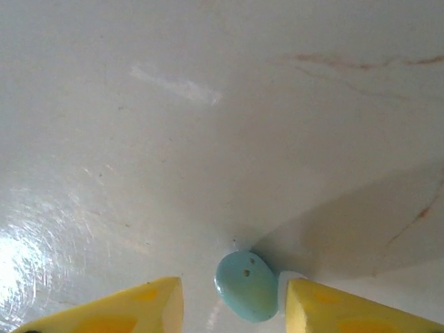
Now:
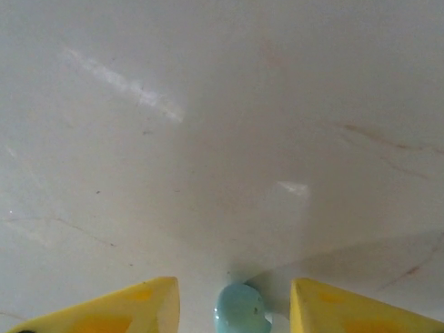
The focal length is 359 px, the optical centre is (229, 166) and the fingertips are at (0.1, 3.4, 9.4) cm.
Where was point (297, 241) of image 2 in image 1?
[289, 196]
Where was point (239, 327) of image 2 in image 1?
[244, 297]
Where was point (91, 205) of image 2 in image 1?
[99, 188]
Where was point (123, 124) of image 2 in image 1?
[101, 103]
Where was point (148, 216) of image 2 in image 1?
[147, 192]
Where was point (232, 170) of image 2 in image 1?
[205, 131]
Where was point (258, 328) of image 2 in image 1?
[264, 296]
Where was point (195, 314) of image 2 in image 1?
[204, 288]
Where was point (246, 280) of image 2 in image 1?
[251, 245]
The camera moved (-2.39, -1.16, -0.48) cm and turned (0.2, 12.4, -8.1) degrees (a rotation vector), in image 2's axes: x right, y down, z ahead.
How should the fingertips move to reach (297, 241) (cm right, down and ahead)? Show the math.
Match in image 1: (289, 196)
Lens distortion: small
With the camera's turn undone = (289, 196) rotated by (-0.2, -12.4, 8.1) degrees = (206, 200)
Shift in x = 206 - 297 = -91 px
Pixels from centre = 206 - 229 = -23 px
Depth = (focal length × move right - pixels from centre × move ahead) / shift = (359 × (-2.39) - (-23) × (-0.48)) / (-91) = (-858.01 - 11.04) / (-91) = -869.05 / (-91) = 9.5 cm
Right of the camera = (x - centre x) × depth / focal length = (297 - 229) × 9.5 / 359 = 1.8 cm
Down from the camera = (y - centre y) × depth / focal length = (241 - 166) × 9.5 / 359 = 2.0 cm
Offset = (right, down, depth) - fingertips = (1.8, 2.0, 9.5) - (0.1, 3.4, 9.4) = (1.7, -1.4, 0.1) cm
Between the fingers? maybe
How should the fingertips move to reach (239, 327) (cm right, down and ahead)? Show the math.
Match in image 1: (244, 297)
Lens distortion: small
With the camera's turn undone = (244, 297) rotated by (-0.2, -12.4, 8.1) degrees = (147, 296)
Shift in x = 147 - 239 = -92 px
Pixels from centre = 147 - 229 = -82 px
Depth = (focal length × move right - pixels from centre × move ahead) / shift = (359 × (-2.39) - (-82) × (-0.48)) / (-92) = (-858.01 - 39.36) / (-92) = -897.37 / (-92) = 9.8 cm
Right of the camera = (x - centre x) × depth / focal length = (239 - 229) × 9.8 / 359 = 0.3 cm
Down from the camera = (y - centre y) × depth / focal length = (327 - 166) × 9.8 / 359 = 4.4 cm
Offset = (right, down, depth) - fingertips = (0.3, 4.4, 9.8) - (0.1, 3.4, 9.4) = (0.2, 1.0, 0.4) cm
Between the fingers? maybe
